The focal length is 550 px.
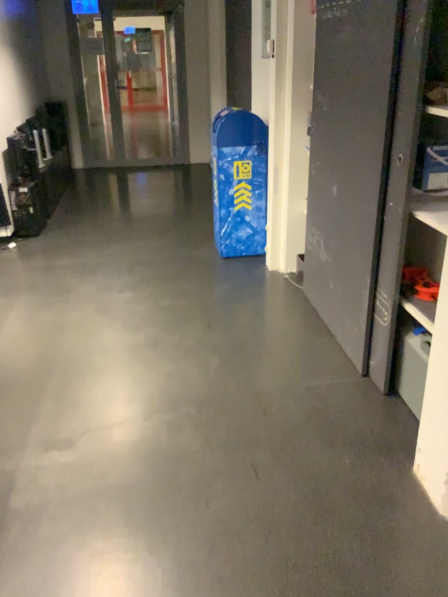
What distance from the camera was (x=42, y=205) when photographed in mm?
4835

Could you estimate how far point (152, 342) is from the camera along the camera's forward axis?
305cm

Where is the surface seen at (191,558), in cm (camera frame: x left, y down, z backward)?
(10, 82, -176)

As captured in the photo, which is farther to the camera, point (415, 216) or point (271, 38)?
point (271, 38)

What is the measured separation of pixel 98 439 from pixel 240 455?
0.59 metres

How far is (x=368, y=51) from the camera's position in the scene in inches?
89.7

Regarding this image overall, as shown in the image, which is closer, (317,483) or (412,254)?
(317,483)

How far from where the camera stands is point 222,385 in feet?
8.71

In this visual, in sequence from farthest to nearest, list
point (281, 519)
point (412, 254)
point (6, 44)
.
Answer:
point (6, 44) → point (412, 254) → point (281, 519)

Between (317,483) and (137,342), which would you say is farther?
(137,342)

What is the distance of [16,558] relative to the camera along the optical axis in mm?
1770

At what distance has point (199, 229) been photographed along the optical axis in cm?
485

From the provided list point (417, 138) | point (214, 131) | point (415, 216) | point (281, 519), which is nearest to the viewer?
point (281, 519)

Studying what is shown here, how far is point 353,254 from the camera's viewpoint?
2692 millimetres

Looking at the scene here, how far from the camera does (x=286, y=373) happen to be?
2745 millimetres

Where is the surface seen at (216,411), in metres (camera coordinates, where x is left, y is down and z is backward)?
(0.03, 0.50, -2.47)

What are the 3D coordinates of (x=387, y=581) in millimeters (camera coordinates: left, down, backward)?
(-487, 845, -1679)

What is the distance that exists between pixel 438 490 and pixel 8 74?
445 centimetres

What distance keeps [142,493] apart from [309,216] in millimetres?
1958

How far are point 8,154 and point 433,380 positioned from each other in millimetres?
3820

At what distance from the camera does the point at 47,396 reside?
259cm

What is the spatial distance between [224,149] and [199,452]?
238 centimetres

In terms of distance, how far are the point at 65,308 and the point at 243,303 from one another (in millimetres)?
1118
